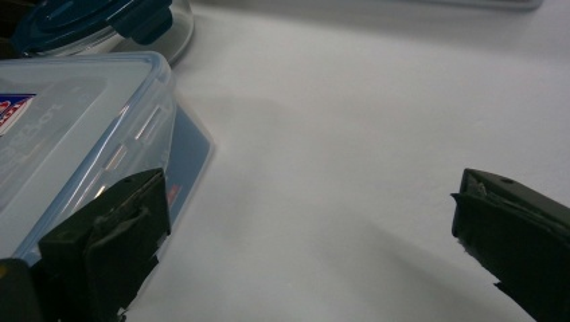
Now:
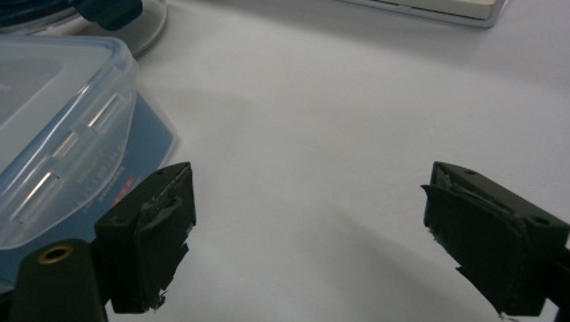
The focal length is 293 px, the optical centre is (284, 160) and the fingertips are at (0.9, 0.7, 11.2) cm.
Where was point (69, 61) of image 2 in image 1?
[113, 77]
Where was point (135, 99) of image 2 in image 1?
[175, 110]
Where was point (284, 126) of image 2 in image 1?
[318, 129]
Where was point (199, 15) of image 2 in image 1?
[224, 22]
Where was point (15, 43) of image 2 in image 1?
[61, 64]
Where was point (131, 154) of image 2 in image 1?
[173, 164]
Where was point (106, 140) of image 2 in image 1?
[152, 151]
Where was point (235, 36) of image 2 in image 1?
[262, 40]
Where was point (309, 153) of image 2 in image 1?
[345, 155]
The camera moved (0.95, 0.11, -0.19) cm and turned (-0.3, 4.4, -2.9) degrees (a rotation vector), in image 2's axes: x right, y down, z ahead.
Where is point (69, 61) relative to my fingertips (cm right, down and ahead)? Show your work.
Same point in image 1: (113, 77)
Lens distortion: small
Without the rotation = (113, 77) rotated by (0.3, -4.4, 2.9) degrees = (86, 62)
Disparity in x = 86 - 69 = 17 px
Pixels from centre = 86 - 284 = -198 px
Depth = (focal length * move right - pixels from centre * move ahead) / disparity = (293 * 0.95 - (-198) * (-0.19)) / 17 = (278.35 - 37.62) / 17 = 240.73 / 17 = 14.2 cm
Right of the camera: about -10.6 cm
Down from the camera: about -4.9 cm
Offset = (right, down, depth) - fingertips = (-10.6, -4.9, 14.2) - (0.9, 0.7, 11.2) = (-11.5, -5.6, 3.0) cm
Between the fingers? no
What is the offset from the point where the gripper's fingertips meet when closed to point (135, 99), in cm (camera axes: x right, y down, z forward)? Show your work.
Same point in image 1: (175, 110)
Lens distortion: small, but the shift is too small to rely on once the turn is undone
Depth by eye: about 14.5 cm
Right of the camera = (x - centre x) * depth / focal length = (135 - 284) * 14.5 / 293 = -7.4 cm
Down from the camera = (y - centre y) * depth / focal length = (99 - 160) * 14.5 / 293 = -3.0 cm
Offset = (right, down, depth) - fingertips = (-7.4, -3.0, 14.5) - (0.9, 0.7, 11.2) = (-8.3, -3.7, 3.3) cm
Between the fingers? no
